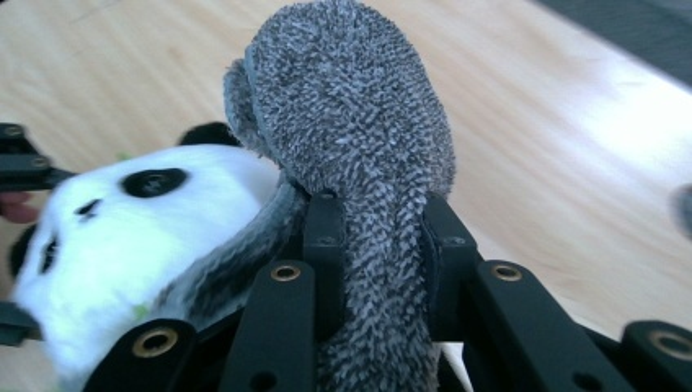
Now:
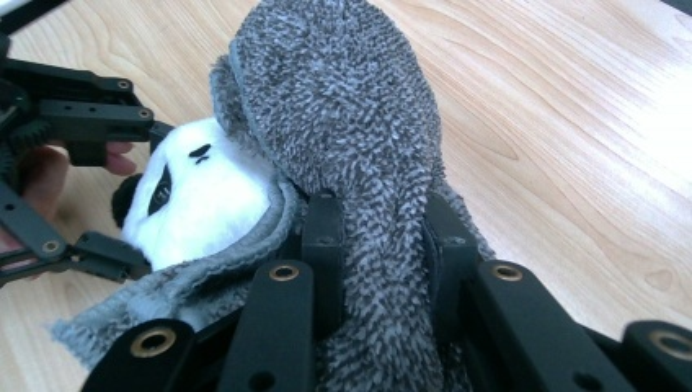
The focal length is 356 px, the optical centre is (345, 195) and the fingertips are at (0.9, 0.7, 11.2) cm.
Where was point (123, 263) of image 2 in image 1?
[15, 327]
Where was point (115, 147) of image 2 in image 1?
[10, 198]
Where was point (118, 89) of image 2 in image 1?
[6, 136]
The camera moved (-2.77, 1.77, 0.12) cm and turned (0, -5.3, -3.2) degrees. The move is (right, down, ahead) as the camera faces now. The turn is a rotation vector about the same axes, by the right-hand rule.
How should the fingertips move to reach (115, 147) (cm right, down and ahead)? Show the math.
Match in image 1: (10, 198)
Lens distortion: small
Corrected for the turn = (10, 198) rotated by (0, 5.3, 3.2) degrees = (68, 181)
Parallax in x = 68 - 115 = -47 px
Pixels from centre = 68 - 345 = -277 px
Depth = (focal length * move right - pixels from centre * move ahead) / parallax = (356 * (-2.77) - (-277) * 0.12) / (-47) = (-986.12 - (-33.24)) / (-47) = -952.88 / (-47) = 20.3 cm
Right of the camera: about -13.3 cm
Down from the camera: about -2.8 cm
Offset = (right, down, depth) - fingertips = (-13.3, -2.8, 20.3) - (0.9, 0.7, 11.2) = (-14.2, -3.5, 9.1) cm
Would the fingertips close on that exact spot? no
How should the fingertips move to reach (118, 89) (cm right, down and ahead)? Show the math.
Match in image 1: (6, 136)
Lens distortion: small
Corrected for the turn = (6, 136) rotated by (0, 5.3, 3.2) degrees = (67, 124)
Parallax in x = 67 - 118 = -51 px
Pixels from centre = 67 - 345 = -278 px
Depth = (focal length * move right - pixels from centre * move ahead) / parallax = (356 * (-2.77) - (-278) * 0.12) / (-51) = (-986.12 - (-33.36)) / (-51) = -952.76 / (-51) = 18.7 cm
Right of the camera: about -12.0 cm
Down from the camera: about -5.7 cm
Offset = (right, down, depth) - fingertips = (-12.0, -5.7, 18.7) - (0.9, 0.7, 11.2) = (-12.9, -6.4, 7.5) cm
Would the fingertips close on that exact spot? no
